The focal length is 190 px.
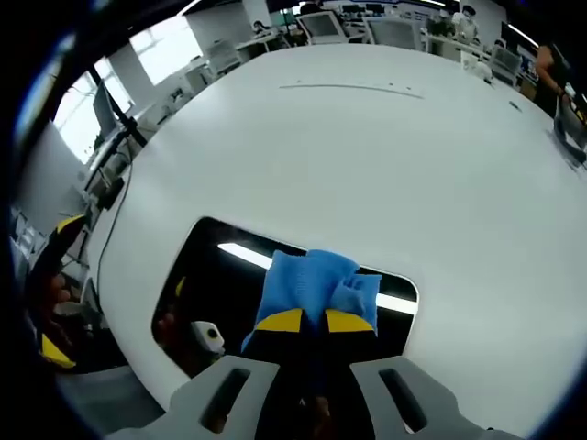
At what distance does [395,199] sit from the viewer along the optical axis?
16.4cm

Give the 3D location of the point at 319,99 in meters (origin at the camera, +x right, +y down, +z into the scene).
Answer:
(0.024, -0.216, 0.283)

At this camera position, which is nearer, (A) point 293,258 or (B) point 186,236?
(A) point 293,258

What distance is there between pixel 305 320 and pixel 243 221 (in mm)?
121

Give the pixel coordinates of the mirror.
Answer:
(215, 275)

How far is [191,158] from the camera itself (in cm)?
28.1

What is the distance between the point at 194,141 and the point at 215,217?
0.23 metres

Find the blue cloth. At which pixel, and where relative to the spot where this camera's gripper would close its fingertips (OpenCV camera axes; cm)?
(313, 283), offset (-0.7, -1.9, -1.3)

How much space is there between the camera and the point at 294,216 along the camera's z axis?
176 millimetres

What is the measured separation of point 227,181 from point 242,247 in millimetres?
102

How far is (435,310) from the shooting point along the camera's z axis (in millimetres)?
112

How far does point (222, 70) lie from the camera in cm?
218.0

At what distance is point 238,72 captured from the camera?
57.4cm

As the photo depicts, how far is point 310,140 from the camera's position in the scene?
8.90 inches

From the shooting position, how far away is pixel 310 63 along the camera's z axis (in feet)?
1.42

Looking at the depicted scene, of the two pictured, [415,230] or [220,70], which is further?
[220,70]

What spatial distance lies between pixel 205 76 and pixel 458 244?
4.81 m

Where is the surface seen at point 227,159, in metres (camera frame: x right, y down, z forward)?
(-0.110, -0.091, 0.246)

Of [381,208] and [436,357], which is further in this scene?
[381,208]
